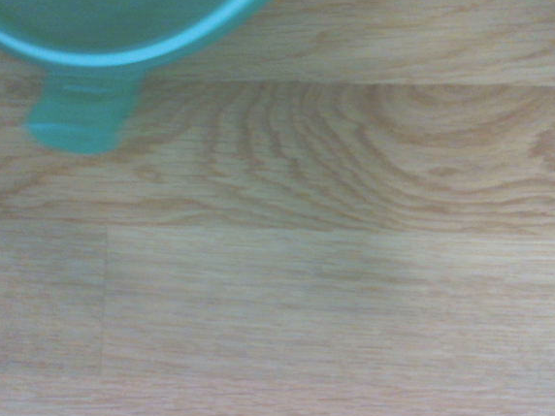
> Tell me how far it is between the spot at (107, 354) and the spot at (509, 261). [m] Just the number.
0.146
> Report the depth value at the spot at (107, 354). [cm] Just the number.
21.1
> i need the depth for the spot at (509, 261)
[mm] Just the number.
209
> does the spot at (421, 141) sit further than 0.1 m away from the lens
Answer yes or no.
Yes
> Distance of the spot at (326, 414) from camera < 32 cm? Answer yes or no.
Yes
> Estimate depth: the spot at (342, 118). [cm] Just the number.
21.0
